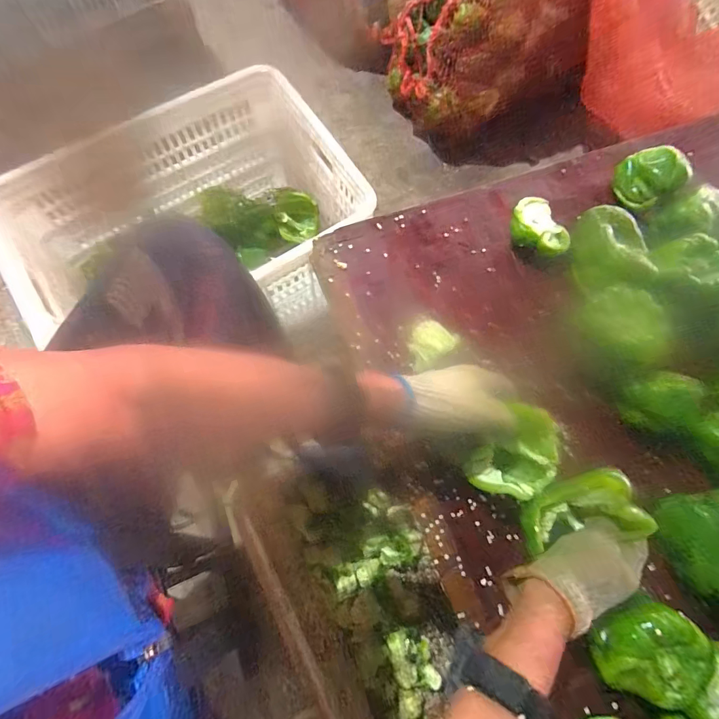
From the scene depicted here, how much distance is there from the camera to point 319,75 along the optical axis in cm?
105.9

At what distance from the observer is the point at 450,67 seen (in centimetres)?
85.6

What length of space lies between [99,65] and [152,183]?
424 millimetres

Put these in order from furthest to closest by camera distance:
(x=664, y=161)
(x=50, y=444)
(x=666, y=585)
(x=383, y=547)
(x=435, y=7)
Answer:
(x=435, y=7)
(x=383, y=547)
(x=664, y=161)
(x=666, y=585)
(x=50, y=444)

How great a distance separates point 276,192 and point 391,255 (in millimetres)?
531

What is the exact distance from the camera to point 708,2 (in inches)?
33.51

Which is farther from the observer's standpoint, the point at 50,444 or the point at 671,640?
the point at 671,640

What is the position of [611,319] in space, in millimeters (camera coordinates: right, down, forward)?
(269, -43, 423)

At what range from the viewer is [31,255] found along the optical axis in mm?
679

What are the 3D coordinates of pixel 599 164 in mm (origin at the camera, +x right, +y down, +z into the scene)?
(332, -270, 548)

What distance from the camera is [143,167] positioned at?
705mm

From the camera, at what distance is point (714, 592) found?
377mm

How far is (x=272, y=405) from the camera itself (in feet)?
1.019

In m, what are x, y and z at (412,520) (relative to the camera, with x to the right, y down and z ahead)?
(0.092, 0.280, 0.690)

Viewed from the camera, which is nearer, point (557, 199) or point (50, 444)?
point (50, 444)

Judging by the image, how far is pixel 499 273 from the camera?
49.5 centimetres

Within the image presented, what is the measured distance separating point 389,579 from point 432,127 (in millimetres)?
966

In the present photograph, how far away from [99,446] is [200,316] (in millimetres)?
178

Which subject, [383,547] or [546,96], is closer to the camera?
[383,547]

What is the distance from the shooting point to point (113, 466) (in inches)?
9.94

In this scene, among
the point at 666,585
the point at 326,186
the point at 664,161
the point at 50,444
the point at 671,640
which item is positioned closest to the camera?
the point at 50,444

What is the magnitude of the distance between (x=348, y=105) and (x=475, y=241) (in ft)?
2.400
